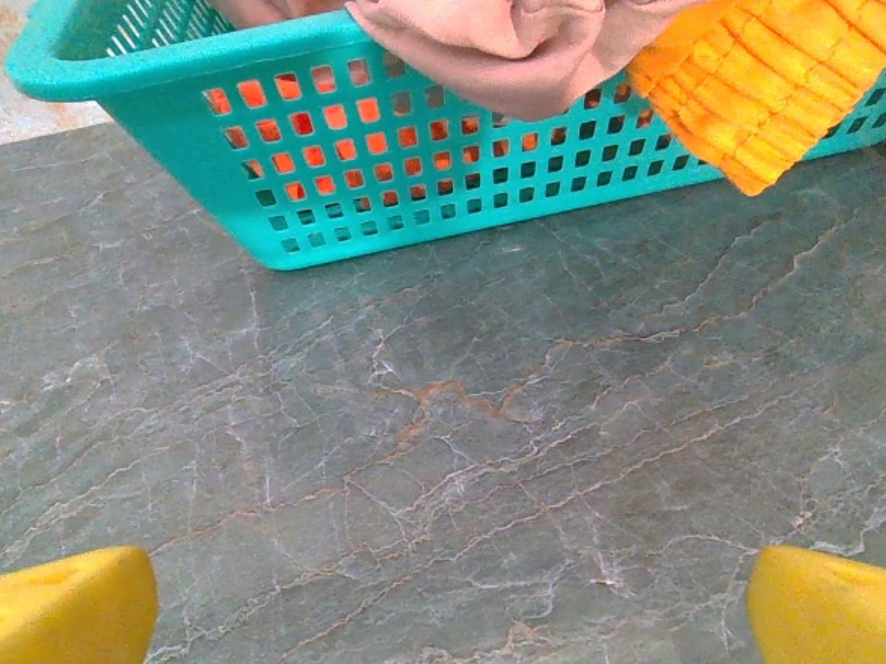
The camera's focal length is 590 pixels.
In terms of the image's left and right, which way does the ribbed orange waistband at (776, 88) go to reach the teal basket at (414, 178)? Left
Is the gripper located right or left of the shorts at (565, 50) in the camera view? Left
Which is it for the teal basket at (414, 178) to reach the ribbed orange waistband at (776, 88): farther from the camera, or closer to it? Closer
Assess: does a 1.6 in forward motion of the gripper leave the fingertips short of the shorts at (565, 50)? Yes
